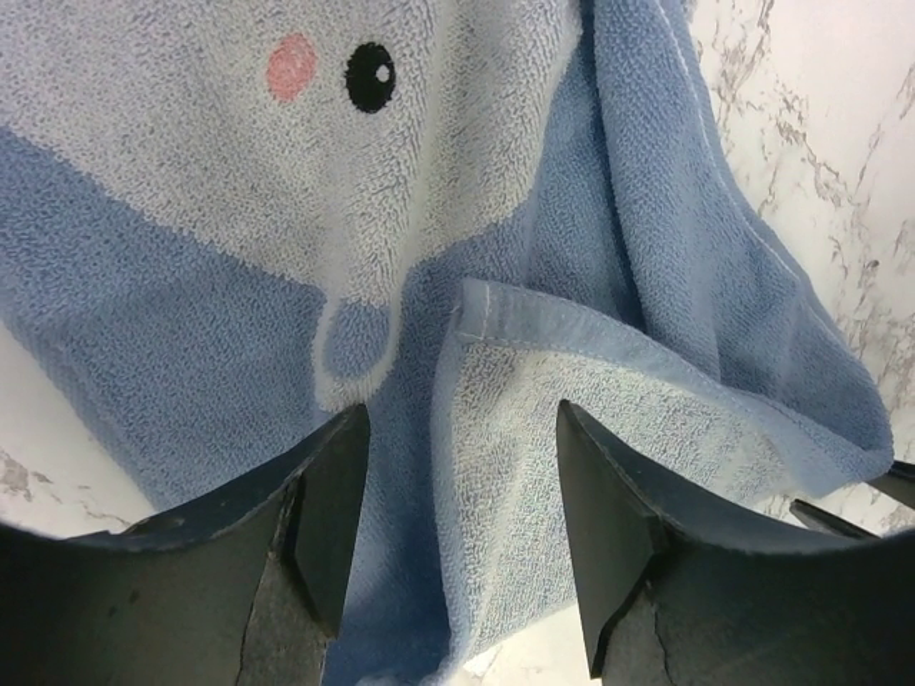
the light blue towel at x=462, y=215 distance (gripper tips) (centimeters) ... 5
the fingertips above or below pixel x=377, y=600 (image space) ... above
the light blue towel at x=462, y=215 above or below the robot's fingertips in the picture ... above
